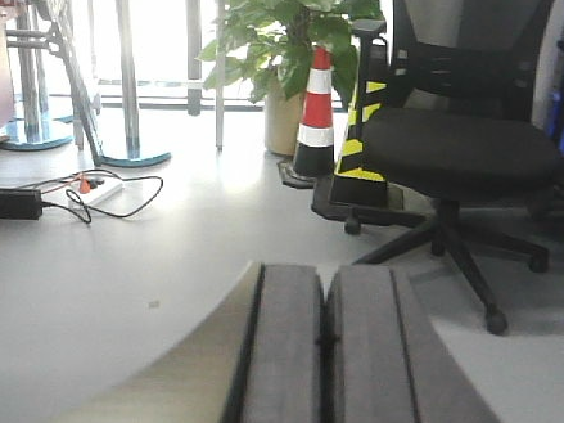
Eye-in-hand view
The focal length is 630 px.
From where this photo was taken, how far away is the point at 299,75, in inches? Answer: 89.0 in
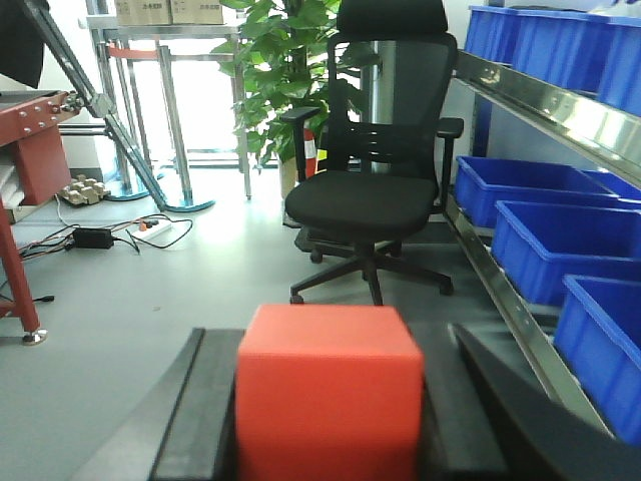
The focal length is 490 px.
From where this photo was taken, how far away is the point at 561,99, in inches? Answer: 40.6 in
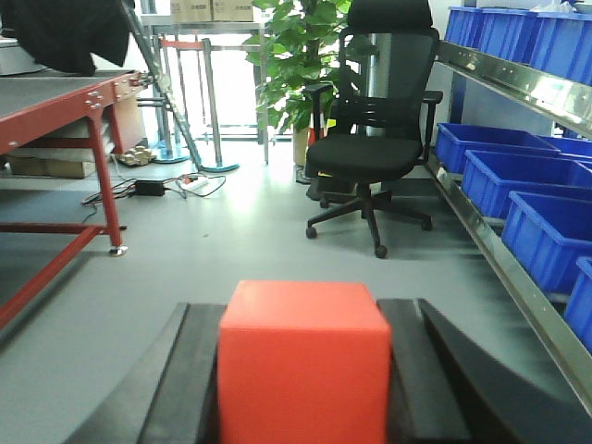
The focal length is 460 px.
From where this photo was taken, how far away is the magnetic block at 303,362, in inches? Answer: 3.2 in
